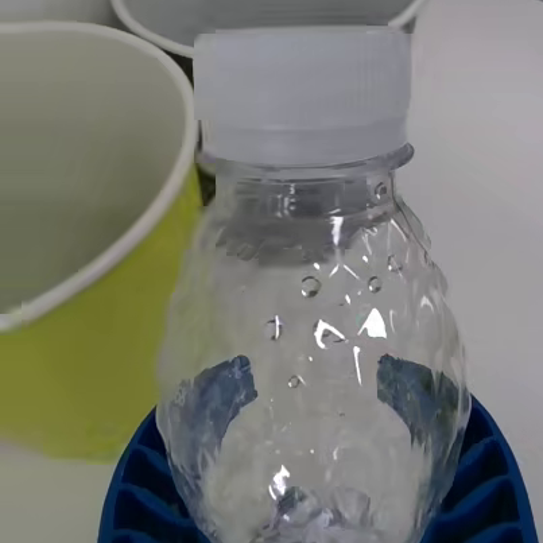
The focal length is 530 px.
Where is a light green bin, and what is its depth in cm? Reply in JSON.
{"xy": [81, 314], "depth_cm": 20.7}
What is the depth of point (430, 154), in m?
0.56
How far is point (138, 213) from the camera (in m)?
0.38
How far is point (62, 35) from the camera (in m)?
0.31
